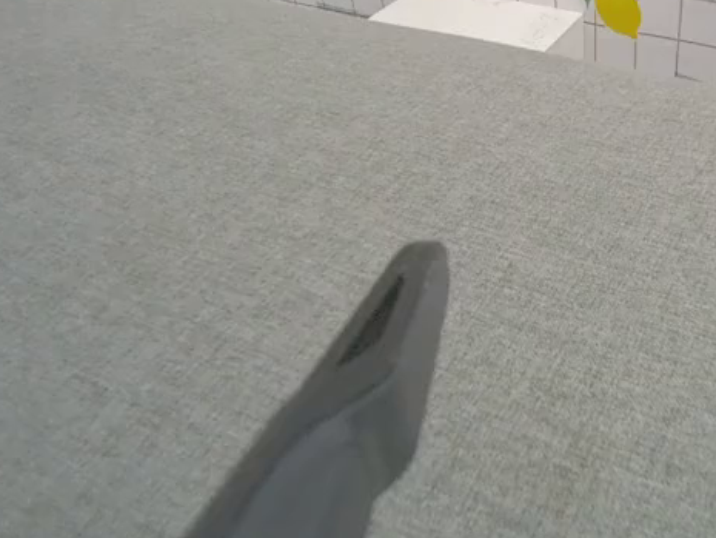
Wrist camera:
Of the surface at (715, 20) and the surface at (288, 276), the more distant from the viewpoint is the surface at (715, 20).
The surface at (487, 415) and the surface at (715, 20) are 70 cm apart.
Comparing the surface at (488, 315) with the surface at (562, 486), the object at greater depth is the surface at (488, 315).
Looking through the camera, the surface at (487, 415) is about 16 cm away.
Taking depth into account, the surface at (288, 276) and the surface at (525, 114) are 10 cm apart.
Measured point to point, the surface at (488, 315) and the surface at (562, 486) are 5 cm apart.
The depth of the surface at (525, 114) is 26 cm.
